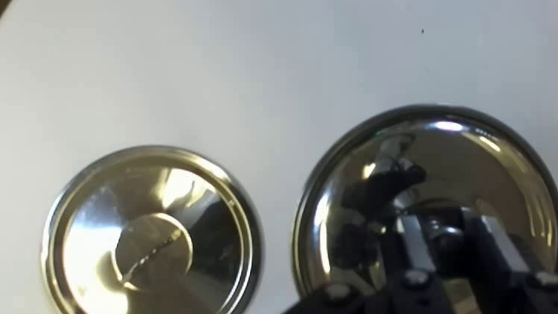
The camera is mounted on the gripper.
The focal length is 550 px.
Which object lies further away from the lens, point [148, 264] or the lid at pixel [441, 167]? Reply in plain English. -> It's point [148, 264].
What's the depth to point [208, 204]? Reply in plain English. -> It's 26.9 centimetres away.
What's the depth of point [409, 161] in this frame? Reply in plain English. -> It's roughly 17.7 centimetres from the lens.
